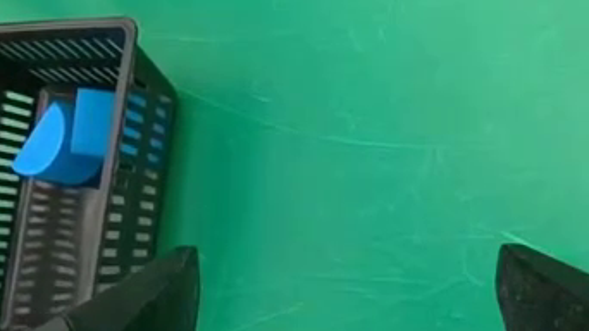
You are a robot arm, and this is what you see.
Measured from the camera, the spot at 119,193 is 222 mm away.
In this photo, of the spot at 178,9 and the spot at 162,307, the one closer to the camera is the spot at 162,307.
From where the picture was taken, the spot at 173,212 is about 259 mm away.
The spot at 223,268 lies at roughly 242 mm from the camera.
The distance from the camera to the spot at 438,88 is 216 mm.
